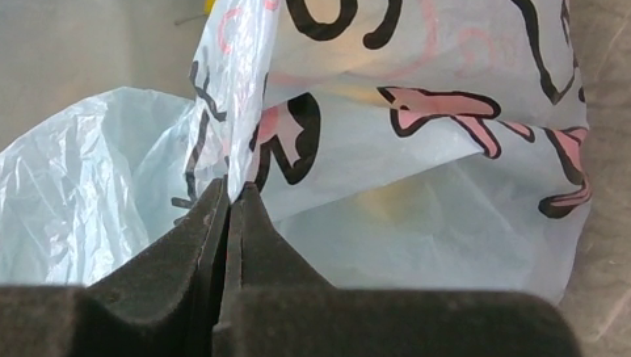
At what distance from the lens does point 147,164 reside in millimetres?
144

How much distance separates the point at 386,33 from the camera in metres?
0.158

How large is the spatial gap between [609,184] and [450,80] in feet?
0.541

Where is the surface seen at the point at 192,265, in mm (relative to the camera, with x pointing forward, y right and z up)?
(87, -19, -13)

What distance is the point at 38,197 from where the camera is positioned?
135mm

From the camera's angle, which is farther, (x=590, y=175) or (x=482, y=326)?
(x=590, y=175)

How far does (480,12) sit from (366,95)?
1.79 inches

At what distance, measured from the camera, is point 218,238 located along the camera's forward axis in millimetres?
103

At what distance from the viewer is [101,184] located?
0.138m

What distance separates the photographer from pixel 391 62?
6.29 inches

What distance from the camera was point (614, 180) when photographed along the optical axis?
296mm

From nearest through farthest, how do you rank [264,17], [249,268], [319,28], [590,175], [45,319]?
[45,319]
[249,268]
[264,17]
[319,28]
[590,175]

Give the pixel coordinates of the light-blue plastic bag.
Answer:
(16, 72)

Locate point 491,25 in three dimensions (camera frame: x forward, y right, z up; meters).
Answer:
(0.173, 0.052, 0.046)

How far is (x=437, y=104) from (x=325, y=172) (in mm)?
42

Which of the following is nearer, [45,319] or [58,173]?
[45,319]

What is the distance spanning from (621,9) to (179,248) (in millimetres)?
289

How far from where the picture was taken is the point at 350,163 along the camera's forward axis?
15.9 cm
